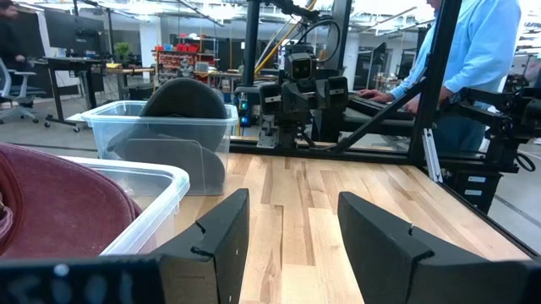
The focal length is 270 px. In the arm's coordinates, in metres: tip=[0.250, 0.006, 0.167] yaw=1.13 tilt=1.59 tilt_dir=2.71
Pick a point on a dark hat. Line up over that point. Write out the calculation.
Dark hat: pixel (68, 210)
Spot straight below the gripper: below the picture
Offset right in the picture ≈ -0.188 m
Offset up in the picture ≈ 0.112 m
Picture right, in the arm's axes = (cos(yaw), sin(yaw)) = (cos(1.13), sin(1.13)) = (0.427, 0.904)
Picture up, in the arm's axes = (-sin(yaw), cos(yaw)) = (-0.904, 0.427)
Move = offset right × picture right + offset up × picture up = -0.188 × (0.427, 0.904) + 0.112 × (-0.904, 0.427) = (-0.182, -0.122) m
New position = tip + move = (0.250, 0.006) + (-0.182, -0.122) = (0.068, -0.116) m
Length of the move = √((-0.182)² + (-0.122)²) = 0.219 m
Lined up already (within 0.02 m)? 0.219 ≥ 0.02, so no
